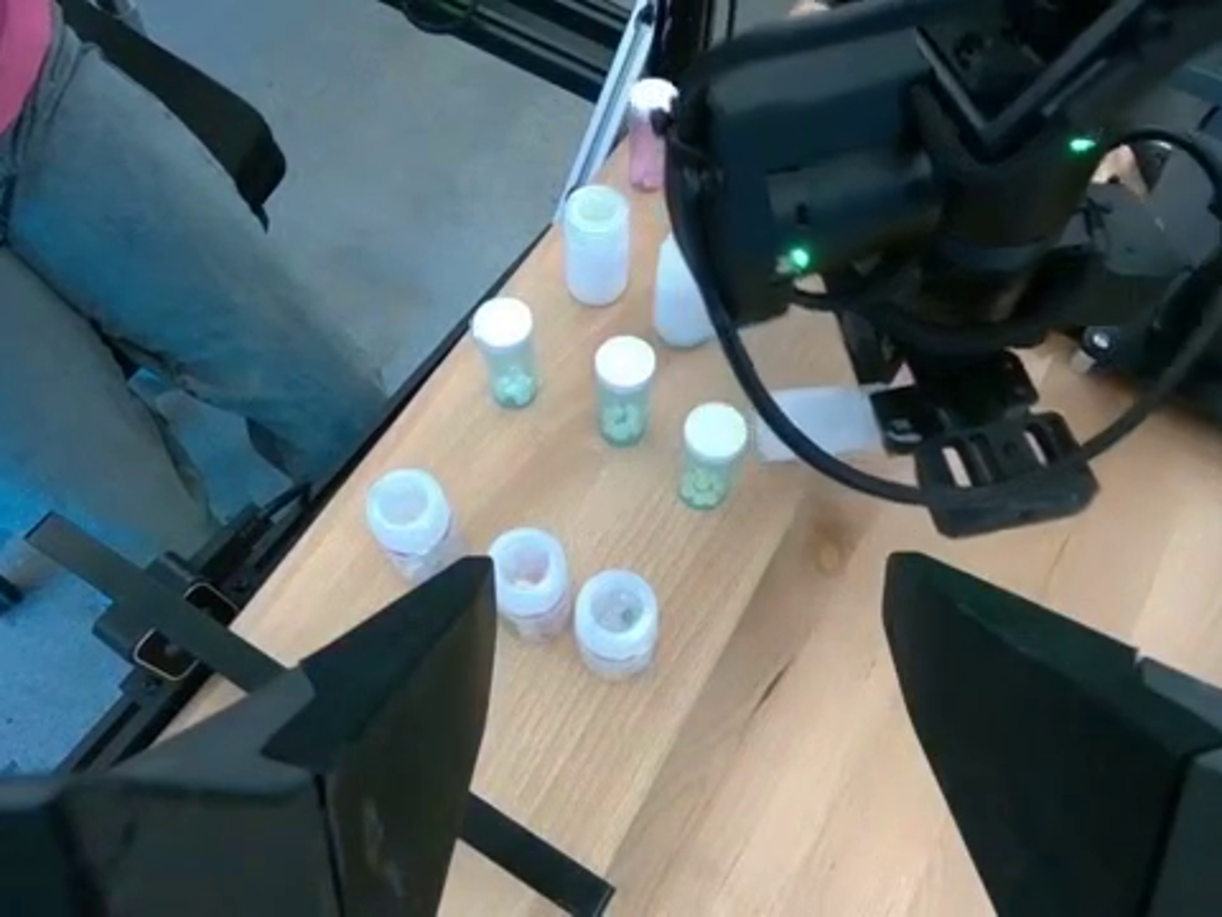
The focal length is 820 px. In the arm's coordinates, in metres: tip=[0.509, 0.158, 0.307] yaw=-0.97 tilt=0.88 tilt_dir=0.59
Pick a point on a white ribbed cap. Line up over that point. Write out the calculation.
White ribbed cap: at (617, 610)
Going straight down, the gripper lands at: (653, 830)
Gap right in the picture ≈ -0.017 m
Gap up in the picture ≈ 0.070 m
Picture right, in the arm's axes = (cos(yaw), sin(yaw)) = (cos(-0.97), sin(-0.97)) = (0.565, -0.825)
Picture up, in the arm's axes = (-sin(yaw), cos(yaw)) = (0.825, 0.565)
Move = gap right · picture right + gap up · picture up = -0.017 · (0.565, -0.825) + 0.070 · (0.825, 0.565) = (0.048, 0.054) m
New position = tip + move = (0.509, 0.158) + (0.048, 0.054) = (0.557, 0.212) m
Length of the move = √(0.048² + 0.054²) = 0.072 m
Lined up before the move (within 0.02 m)? 0.072 ≥ 0.02, so no
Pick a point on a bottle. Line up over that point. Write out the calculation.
Bottle: at (408, 508)
Going straight down, the gripper lands at: (653, 830)
Gap right in the picture ≈ -0.106 m
Gap up in the picture ≈ 0.115 m
Picture right, in the arm's axes = (cos(yaw), sin(yaw)) = (cos(-0.97), sin(-0.97)) = (0.565, -0.825)
Picture up, in the arm's axes = (-sin(yaw), cos(yaw)) = (0.825, 0.565)
Move = gap right · picture right + gap up · picture up = -0.106 · (0.565, -0.825) + 0.115 · (0.825, 0.565) = (0.035, 0.152) m
New position = tip + move = (0.509, 0.158) + (0.035, 0.152) = (0.544, 0.310) m
Length of the move = √(0.035² + 0.152²) = 0.156 m
Lined up before the move (within 0.02 m)? 0.156 ≥ 0.02, so no
